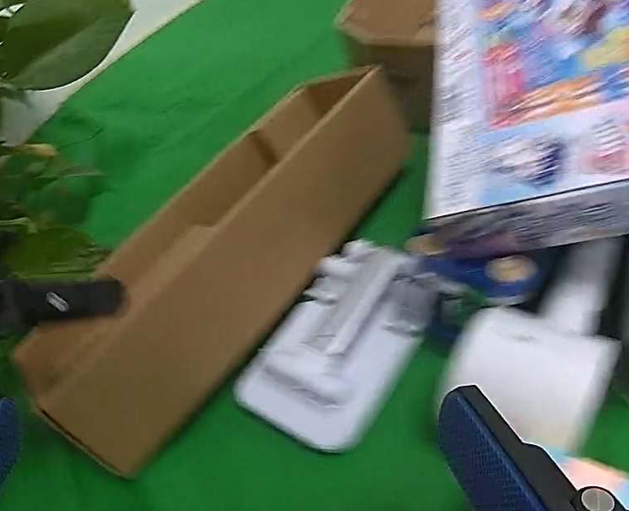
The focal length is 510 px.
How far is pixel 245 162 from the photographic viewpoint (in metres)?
0.405

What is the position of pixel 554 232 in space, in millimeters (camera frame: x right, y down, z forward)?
(117, -9, 226)

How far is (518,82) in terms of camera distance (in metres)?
0.255

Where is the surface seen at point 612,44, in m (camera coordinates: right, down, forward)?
(0.168, -0.109, 0.225)

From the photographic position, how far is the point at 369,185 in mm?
388

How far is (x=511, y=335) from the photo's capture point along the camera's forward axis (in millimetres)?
232

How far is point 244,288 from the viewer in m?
0.325

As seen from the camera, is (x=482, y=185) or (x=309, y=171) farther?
(x=309, y=171)

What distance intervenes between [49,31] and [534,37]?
377mm

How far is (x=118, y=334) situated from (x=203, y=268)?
65 millimetres

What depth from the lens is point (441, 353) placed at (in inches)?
12.43

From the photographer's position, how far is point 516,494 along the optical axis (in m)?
0.082

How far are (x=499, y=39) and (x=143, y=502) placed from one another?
1.254 ft

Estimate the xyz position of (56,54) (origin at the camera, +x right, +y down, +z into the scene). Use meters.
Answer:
(-0.216, -0.172, 0.367)

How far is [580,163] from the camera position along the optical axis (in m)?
0.209

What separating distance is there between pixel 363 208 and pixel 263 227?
0.098 metres

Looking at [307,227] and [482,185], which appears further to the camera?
[307,227]

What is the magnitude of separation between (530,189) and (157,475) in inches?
11.57

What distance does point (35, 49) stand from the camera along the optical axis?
0.358m

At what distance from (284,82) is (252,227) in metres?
0.364
